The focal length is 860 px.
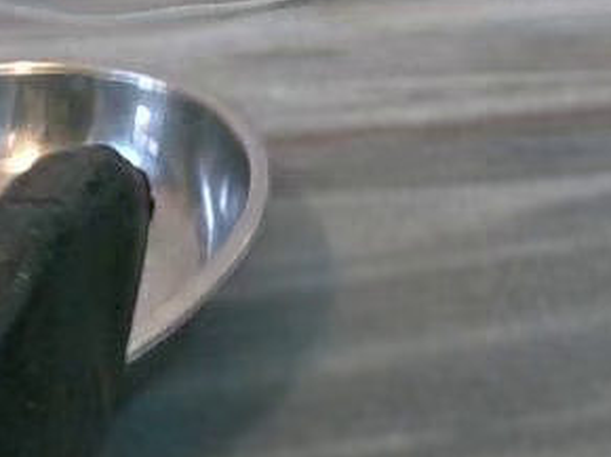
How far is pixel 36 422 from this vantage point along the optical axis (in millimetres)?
71

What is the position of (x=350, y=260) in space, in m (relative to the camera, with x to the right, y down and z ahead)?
(0.012, 0.008, 0.219)

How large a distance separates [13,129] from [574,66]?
0.200 m

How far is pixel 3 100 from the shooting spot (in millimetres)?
247

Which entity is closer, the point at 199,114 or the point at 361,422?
the point at 361,422

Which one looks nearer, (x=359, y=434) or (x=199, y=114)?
(x=359, y=434)

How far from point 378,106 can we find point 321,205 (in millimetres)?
68

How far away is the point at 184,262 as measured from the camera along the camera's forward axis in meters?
0.207

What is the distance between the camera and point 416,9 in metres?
0.379

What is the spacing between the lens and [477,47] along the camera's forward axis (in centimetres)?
33.7

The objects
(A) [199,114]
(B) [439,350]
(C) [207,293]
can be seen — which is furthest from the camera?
(A) [199,114]

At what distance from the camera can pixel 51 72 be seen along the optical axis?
248 millimetres

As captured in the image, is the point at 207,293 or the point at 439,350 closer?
the point at 207,293

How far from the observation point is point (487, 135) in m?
0.272

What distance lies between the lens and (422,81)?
12.22 inches

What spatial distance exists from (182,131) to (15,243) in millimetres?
154

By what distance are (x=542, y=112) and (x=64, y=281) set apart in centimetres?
23.5

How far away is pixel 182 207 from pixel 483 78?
14.3 centimetres

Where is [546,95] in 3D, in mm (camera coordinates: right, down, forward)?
(85, -47, 295)

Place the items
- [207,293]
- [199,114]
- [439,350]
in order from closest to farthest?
1. [207,293]
2. [439,350]
3. [199,114]

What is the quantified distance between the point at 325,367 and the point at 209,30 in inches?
8.59

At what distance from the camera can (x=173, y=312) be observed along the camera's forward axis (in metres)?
0.157

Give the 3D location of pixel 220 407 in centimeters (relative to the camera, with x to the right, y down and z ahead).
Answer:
(-1.7, 3.6, 17.8)
